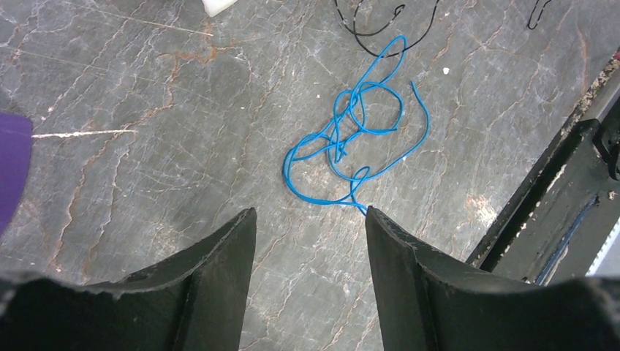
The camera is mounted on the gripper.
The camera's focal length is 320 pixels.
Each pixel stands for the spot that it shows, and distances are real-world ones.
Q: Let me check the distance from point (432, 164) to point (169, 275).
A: 27 centimetres
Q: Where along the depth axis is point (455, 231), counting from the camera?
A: 31 centimetres
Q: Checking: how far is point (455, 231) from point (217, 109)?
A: 25 centimetres
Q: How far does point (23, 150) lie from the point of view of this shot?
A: 19 centimetres
